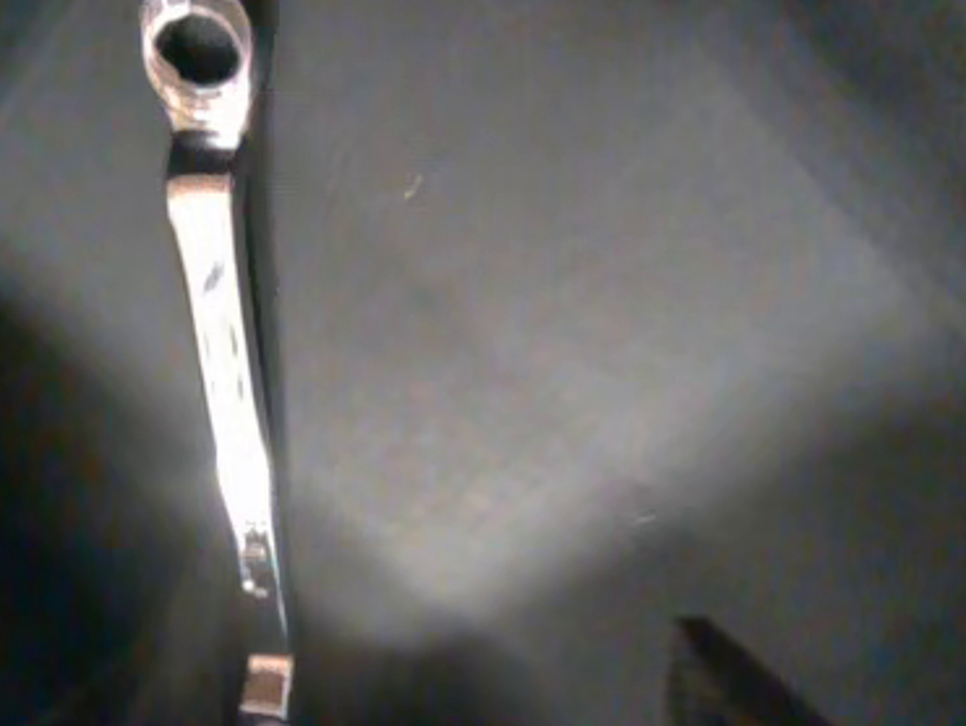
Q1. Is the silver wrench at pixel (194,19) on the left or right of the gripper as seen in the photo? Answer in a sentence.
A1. To reach the silver wrench, the hand has to go left.

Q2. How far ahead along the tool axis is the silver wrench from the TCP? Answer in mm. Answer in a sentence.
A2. The forward offset of the silver wrench from the gripper's fingertips along the approach axis is 72 millimetres.

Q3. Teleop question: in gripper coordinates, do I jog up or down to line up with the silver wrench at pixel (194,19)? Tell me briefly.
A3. You'd move up.

